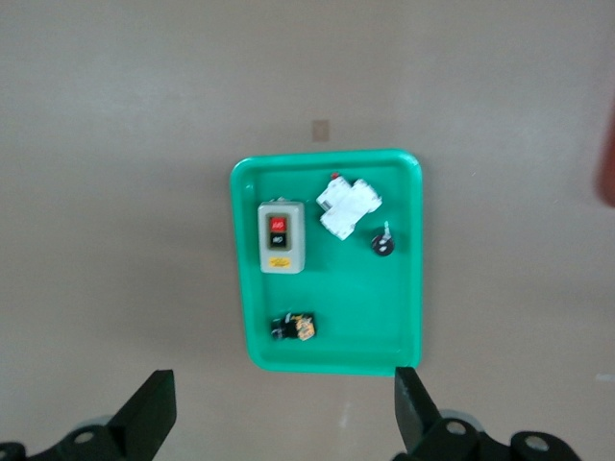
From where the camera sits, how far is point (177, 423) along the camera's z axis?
26.42 inches

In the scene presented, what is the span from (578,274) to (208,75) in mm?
575

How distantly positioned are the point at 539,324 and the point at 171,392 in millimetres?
533

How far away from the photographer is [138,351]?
64.8cm

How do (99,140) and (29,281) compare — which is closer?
(99,140)

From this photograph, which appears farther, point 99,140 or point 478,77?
point 99,140

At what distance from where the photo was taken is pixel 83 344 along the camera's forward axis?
26.26 inches

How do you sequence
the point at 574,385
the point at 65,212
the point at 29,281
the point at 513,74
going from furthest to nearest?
the point at 29,281, the point at 65,212, the point at 574,385, the point at 513,74

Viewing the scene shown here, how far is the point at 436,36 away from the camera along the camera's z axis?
1.506ft

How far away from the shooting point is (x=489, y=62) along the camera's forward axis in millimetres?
456

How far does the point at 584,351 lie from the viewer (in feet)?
1.69

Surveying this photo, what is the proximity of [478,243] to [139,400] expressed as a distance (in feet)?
1.58

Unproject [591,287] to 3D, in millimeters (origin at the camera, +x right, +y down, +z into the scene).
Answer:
(377, 71, 496)

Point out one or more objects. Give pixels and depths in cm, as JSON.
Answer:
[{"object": "grey switch box", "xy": [282, 237], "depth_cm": 50.0}, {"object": "white breaker", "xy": [348, 206], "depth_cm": 49.2}]

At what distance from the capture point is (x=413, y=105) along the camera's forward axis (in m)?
0.48

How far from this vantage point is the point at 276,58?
498 mm

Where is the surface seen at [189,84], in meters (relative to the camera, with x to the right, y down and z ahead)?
(-0.172, -0.213, 0.527)

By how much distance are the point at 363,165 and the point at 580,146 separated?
0.27 metres
